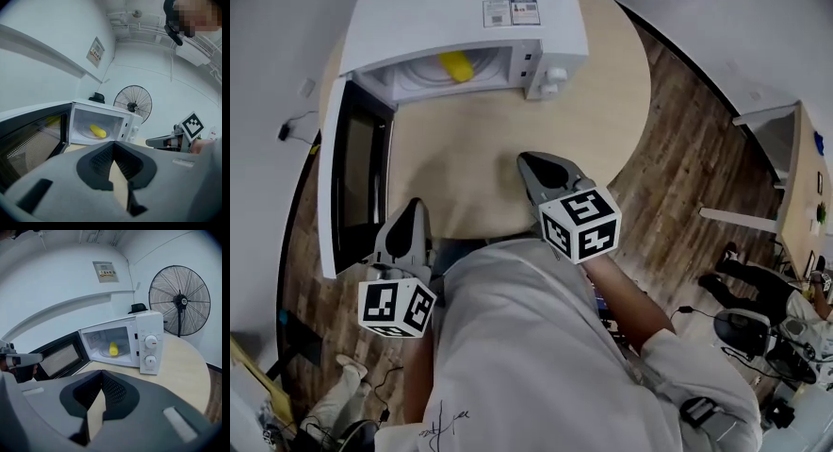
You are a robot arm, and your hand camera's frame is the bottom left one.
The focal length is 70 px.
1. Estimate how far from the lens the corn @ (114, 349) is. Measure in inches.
14.3
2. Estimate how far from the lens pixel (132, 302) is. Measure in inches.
54.4
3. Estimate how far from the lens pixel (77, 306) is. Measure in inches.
39.8
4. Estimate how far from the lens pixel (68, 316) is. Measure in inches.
38.4
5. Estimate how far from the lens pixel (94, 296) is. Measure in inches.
42.2
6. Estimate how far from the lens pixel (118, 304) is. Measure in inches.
50.0
